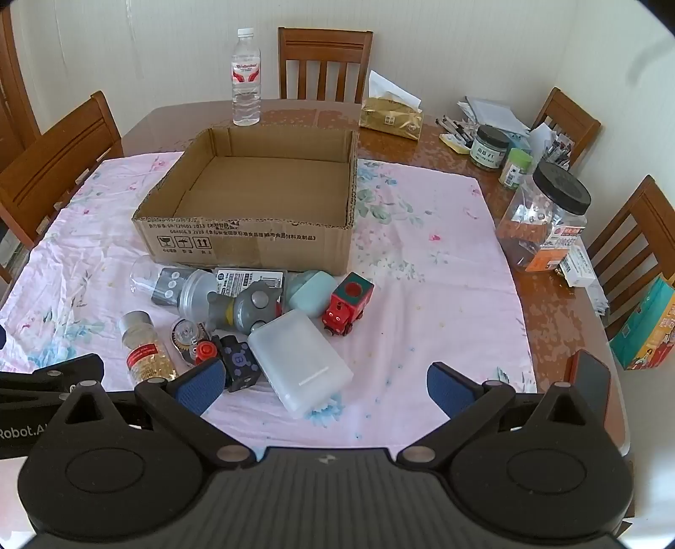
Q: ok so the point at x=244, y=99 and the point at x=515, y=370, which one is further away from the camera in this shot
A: the point at x=244, y=99
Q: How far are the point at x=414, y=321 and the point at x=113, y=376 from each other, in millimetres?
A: 339mm
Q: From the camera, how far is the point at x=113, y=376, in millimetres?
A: 273mm
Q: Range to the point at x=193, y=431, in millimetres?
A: 63mm
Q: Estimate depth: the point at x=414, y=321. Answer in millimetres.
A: 337mm
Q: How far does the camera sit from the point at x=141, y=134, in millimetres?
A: 592mm
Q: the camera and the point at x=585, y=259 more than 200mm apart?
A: yes
